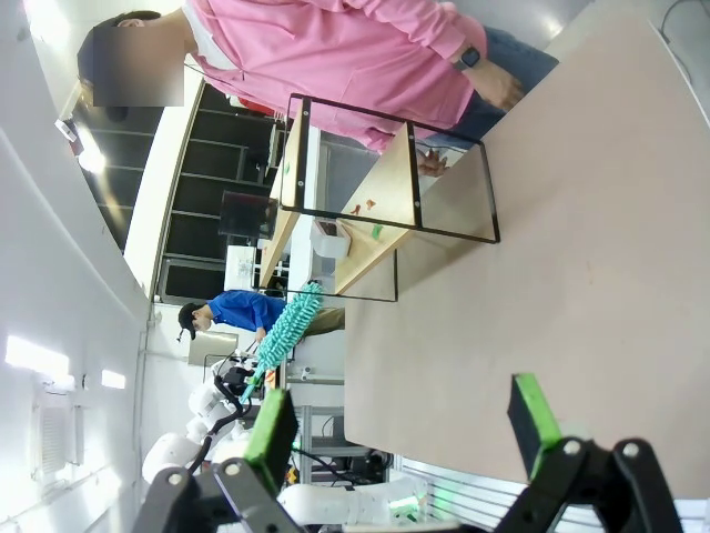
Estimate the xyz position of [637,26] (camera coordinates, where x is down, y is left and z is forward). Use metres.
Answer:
(-0.330, -0.377, 0.350)

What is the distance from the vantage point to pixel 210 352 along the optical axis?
15.660 feet

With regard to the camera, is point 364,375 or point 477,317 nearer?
point 477,317

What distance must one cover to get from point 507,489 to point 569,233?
0.535 metres

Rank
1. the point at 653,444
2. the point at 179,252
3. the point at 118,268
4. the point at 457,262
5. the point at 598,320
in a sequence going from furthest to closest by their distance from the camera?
the point at 179,252
the point at 118,268
the point at 457,262
the point at 598,320
the point at 653,444

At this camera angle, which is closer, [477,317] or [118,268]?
[477,317]

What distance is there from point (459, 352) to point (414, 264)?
268mm

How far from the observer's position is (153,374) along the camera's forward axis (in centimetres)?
483.4

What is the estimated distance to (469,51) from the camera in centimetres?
59.8

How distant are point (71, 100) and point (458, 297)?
277.30 inches

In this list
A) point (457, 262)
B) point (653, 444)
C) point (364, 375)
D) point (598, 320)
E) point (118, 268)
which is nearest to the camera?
point (653, 444)

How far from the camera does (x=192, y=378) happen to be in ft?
16.168

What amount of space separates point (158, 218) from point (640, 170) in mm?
5882

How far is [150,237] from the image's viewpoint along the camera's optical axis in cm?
526.8

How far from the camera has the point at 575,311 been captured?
18.13 inches

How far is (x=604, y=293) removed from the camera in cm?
42.0

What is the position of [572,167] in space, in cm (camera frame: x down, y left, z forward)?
(-15.3, -30.7, 48.1)

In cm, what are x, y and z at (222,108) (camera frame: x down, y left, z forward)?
(-277.9, 205.4, 599.2)

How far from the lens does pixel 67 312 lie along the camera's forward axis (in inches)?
100.16

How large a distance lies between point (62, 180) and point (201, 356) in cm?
306.0

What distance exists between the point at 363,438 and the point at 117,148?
6138 mm

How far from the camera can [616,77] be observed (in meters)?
0.398

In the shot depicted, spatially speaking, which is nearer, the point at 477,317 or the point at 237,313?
the point at 477,317
